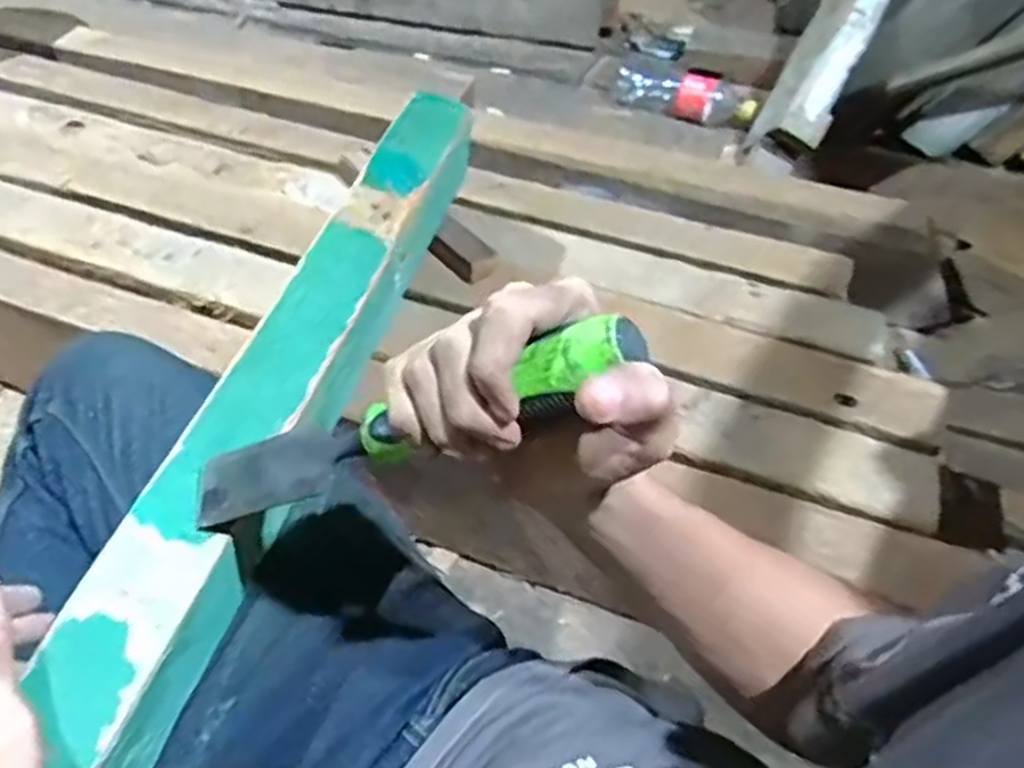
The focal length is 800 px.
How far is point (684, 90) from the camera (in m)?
1.178
